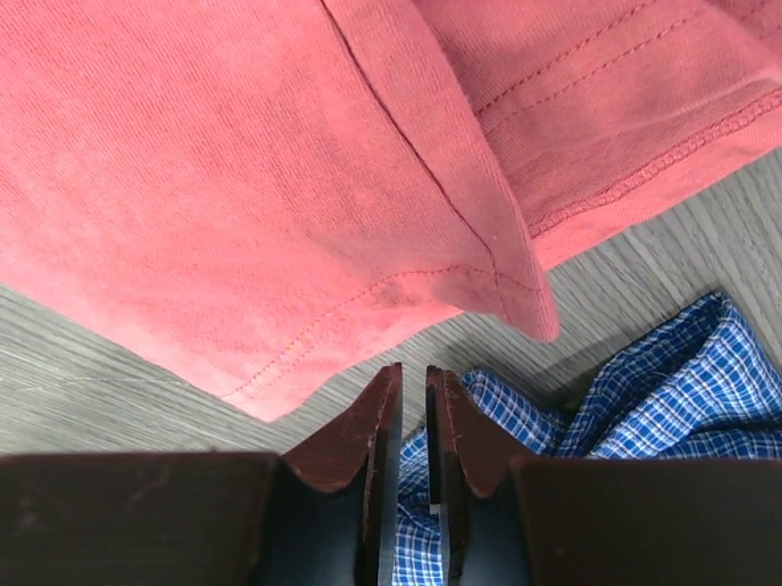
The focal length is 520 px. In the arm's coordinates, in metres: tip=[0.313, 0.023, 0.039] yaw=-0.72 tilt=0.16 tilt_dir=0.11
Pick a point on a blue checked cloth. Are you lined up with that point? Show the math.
Blue checked cloth: pixel (696, 390)
Where the gripper would land: (410, 331)
Gap right in the picture: about 0.100 m
Gap up in the picture: about -0.028 m
Picture right, in the arm's axes = (cos(yaw), sin(yaw)) = (cos(-0.72), sin(-0.72)) = (0.752, -0.659)
Picture up, in the arm's axes = (-sin(yaw), cos(yaw)) = (0.659, 0.752)
Move = gap right * picture right + gap up * picture up = 0.100 * (0.752, -0.659) + (-0.028) * (0.659, 0.752) = (0.057, -0.087) m
New position = tip + move = (0.313, 0.023) + (0.057, -0.087) = (0.370, -0.064) m
Distance to move = sqrt(0.057^2 + (-0.087)^2) = 0.104 m
Lined up (within 0.02 m)? 0.104 >= 0.02, so no
